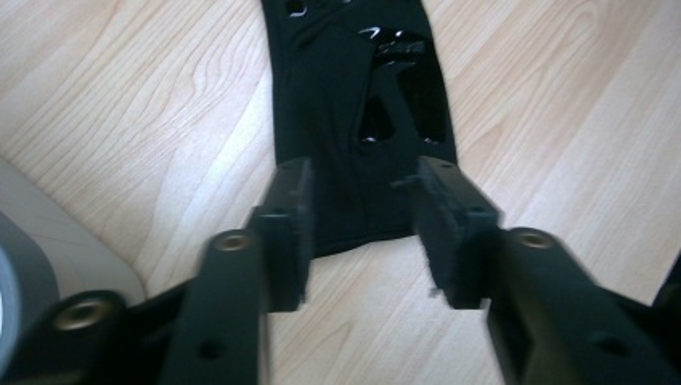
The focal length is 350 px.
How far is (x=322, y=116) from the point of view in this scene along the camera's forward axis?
0.190 metres

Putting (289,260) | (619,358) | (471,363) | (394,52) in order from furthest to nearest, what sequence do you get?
(394,52)
(471,363)
(289,260)
(619,358)

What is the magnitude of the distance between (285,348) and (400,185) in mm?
102

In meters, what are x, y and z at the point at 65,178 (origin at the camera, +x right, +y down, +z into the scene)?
(-0.150, -0.008, 0.189)

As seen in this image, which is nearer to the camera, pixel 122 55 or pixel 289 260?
pixel 289 260

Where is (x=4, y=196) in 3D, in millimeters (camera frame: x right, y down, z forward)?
(-131, 1, 135)

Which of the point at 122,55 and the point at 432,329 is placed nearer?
the point at 432,329

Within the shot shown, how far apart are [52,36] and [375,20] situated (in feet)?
0.638

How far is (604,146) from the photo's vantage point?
0.681 feet

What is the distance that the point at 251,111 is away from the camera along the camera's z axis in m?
0.203

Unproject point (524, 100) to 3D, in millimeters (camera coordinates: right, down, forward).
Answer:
(113, -57, 213)

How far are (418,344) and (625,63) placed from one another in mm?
219

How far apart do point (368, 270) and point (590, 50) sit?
20.1cm

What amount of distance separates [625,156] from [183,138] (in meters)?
0.260

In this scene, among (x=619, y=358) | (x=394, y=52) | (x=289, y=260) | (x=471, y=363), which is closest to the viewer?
(x=619, y=358)

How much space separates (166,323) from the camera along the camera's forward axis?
0.221 ft

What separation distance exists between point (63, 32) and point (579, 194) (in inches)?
12.64

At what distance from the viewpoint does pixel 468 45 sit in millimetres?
220

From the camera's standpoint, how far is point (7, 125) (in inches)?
7.65

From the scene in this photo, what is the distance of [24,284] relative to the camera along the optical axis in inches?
3.76

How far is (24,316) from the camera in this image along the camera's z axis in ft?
0.305

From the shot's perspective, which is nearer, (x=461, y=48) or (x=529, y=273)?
(x=529, y=273)

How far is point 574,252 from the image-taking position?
192 mm
